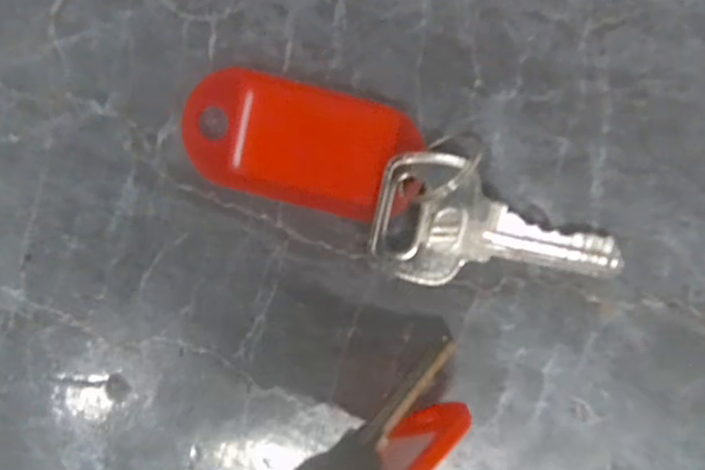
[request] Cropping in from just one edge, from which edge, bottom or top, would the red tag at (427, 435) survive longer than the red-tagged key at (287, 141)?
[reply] Top.
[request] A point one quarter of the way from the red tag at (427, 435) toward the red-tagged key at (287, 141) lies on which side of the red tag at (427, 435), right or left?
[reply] Left.
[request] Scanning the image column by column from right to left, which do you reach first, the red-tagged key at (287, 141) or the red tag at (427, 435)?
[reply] The red tag.
